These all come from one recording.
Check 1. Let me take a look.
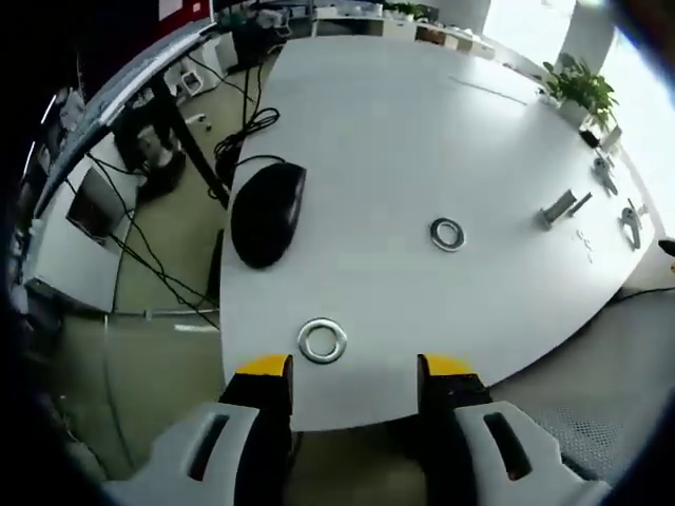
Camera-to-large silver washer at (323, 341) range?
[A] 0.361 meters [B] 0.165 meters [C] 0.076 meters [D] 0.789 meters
B
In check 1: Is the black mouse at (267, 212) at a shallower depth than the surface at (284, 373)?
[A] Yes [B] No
B
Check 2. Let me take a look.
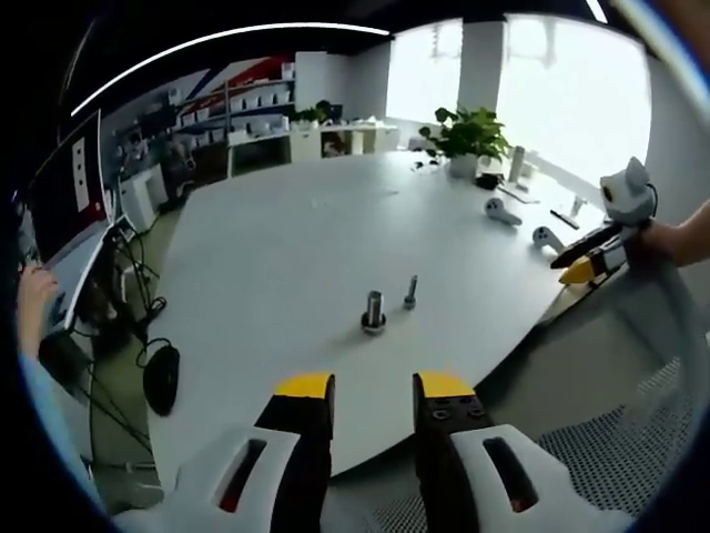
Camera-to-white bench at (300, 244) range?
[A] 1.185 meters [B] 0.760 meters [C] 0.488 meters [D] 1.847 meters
C
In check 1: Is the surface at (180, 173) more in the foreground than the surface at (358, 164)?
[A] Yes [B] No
B
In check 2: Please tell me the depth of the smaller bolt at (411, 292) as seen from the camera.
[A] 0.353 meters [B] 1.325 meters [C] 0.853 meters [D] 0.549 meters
A
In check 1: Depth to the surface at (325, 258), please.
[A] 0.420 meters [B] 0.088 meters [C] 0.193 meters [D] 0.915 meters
C
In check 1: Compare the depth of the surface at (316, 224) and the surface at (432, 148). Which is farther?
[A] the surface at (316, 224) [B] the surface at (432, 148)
B
